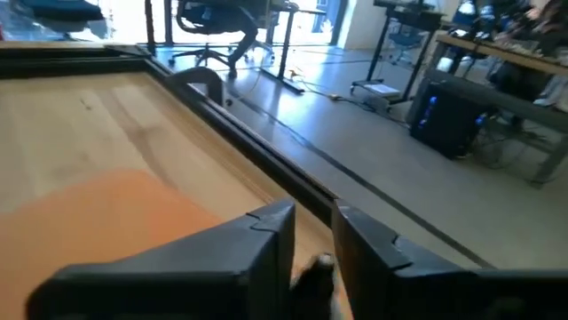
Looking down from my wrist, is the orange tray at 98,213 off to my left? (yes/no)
Yes.
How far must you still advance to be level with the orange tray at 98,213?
3.1 inches.
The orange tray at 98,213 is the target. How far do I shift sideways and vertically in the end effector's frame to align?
5.7 inches to the left, 2.0 inches down.
